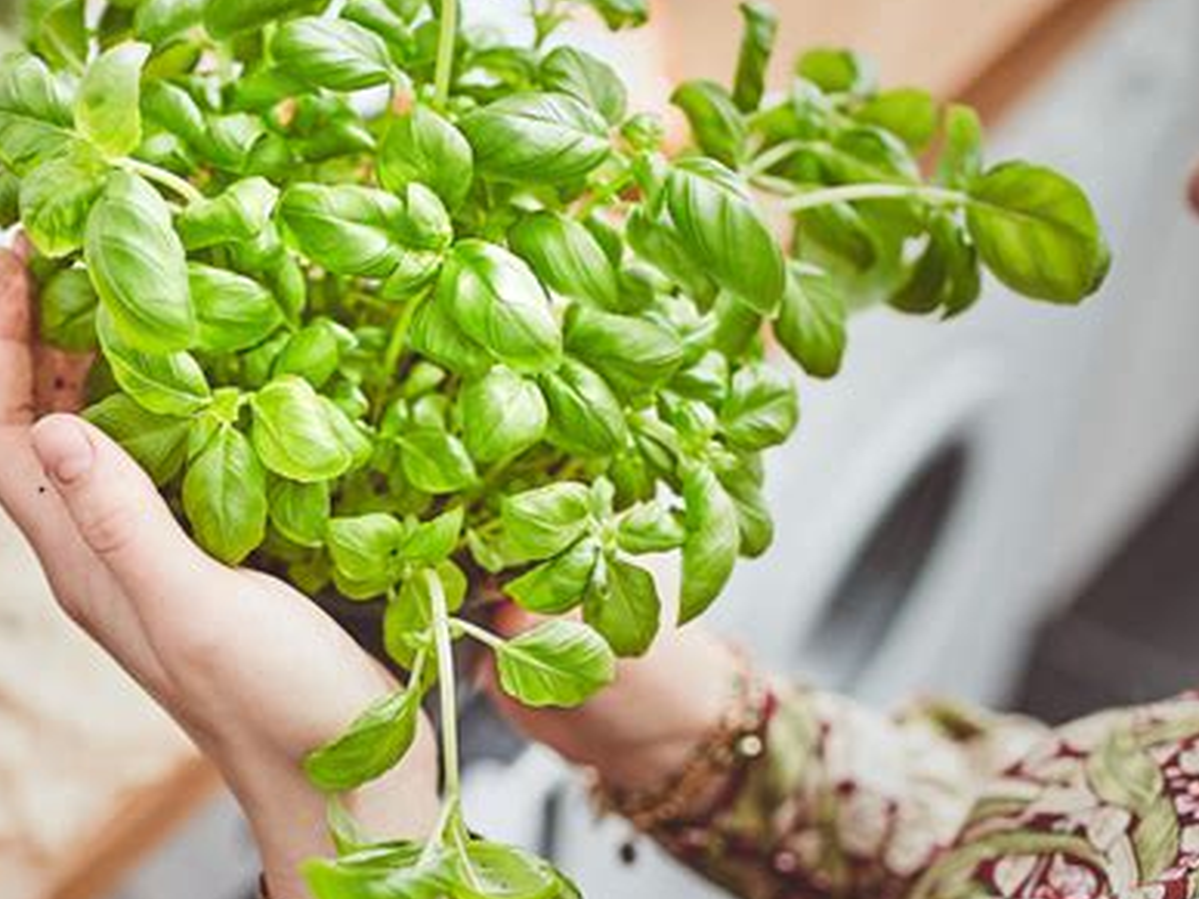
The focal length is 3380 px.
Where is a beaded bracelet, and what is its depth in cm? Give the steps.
Pixel: (699, 761)
Edge pixels: (625, 851), (771, 690)
Span in pixels = sqrt((771 - 625)^2 + (851 - 690)^2) = 217 px
True span ≈ 7.2 cm
Depth = focal length * true span / span in pixels = 3380 * 7.2 / 217 = 112.1 cm
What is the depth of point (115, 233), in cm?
83.9
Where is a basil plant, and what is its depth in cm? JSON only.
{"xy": [452, 242], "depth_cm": 90.0}
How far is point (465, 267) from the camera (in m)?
0.872
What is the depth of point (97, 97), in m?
0.859
